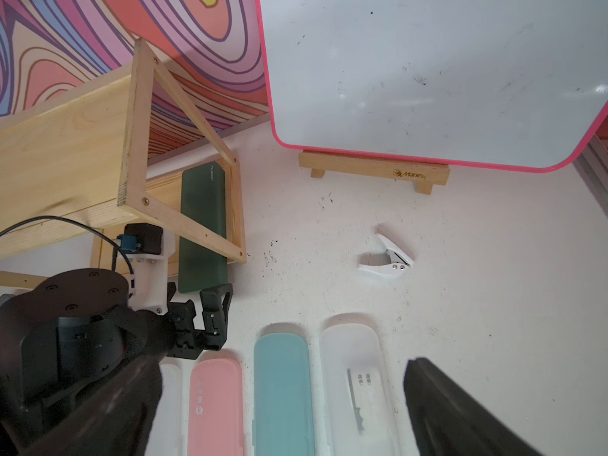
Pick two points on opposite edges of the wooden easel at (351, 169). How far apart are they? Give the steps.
Physical span ≈ 19.3 cm
Endpoints: (299, 164), (447, 180)
Span in the image = √((447 − 299)² + (180 − 164)²) = 149 px
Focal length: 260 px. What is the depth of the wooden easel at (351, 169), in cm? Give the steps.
Depth = focal length × physical span ÷ span in the image = 260 × 19.3 ÷ 149 = 33.7 cm
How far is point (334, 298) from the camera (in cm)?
36.0
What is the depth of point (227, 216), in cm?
41.9
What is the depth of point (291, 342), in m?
0.347
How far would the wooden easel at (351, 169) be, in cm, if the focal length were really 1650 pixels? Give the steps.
Depth = focal length × physical span ÷ span in the image = 1650 × 19.3 ÷ 149 = 213.7 cm
